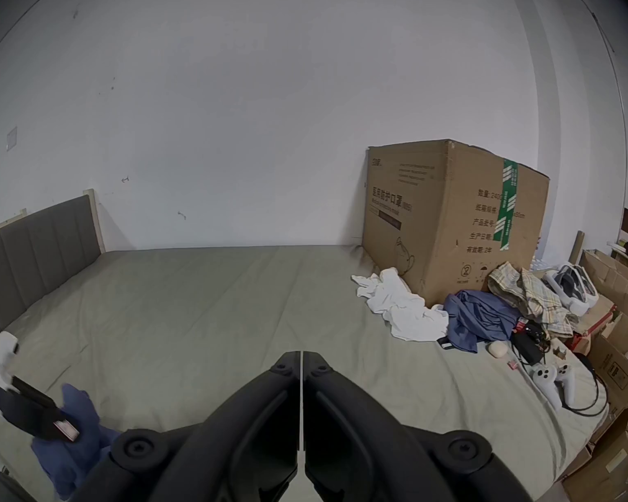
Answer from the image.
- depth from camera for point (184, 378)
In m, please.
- About 0.379 metres
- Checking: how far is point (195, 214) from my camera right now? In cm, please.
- About 106.6 centimetres
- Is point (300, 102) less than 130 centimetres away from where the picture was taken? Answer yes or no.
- Yes
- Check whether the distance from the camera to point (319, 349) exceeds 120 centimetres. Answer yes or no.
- No
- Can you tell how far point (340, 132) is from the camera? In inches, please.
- About 39.8 inches
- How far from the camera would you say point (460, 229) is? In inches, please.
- About 22.1 inches
